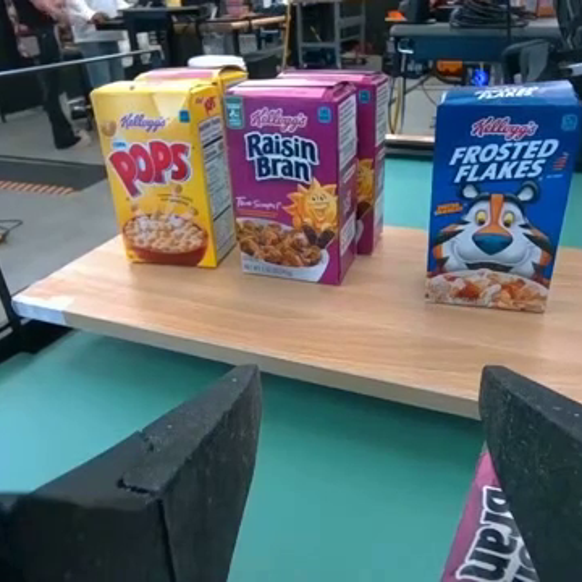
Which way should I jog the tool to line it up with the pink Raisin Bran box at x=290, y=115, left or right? Left.
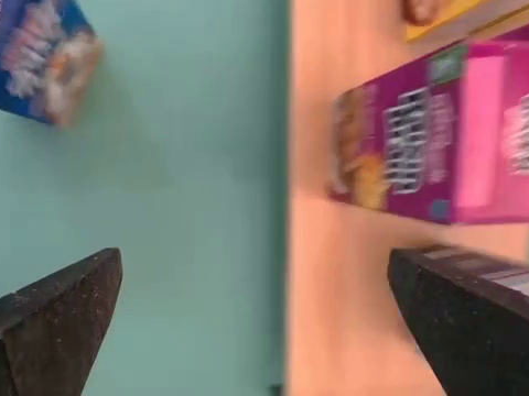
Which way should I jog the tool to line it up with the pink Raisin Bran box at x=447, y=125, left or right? Right.
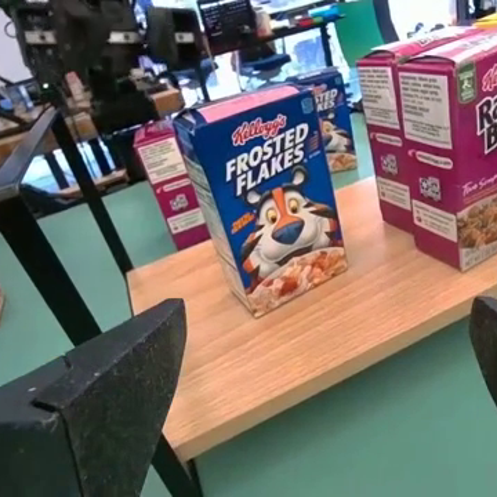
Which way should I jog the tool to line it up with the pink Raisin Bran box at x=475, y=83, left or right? Right.
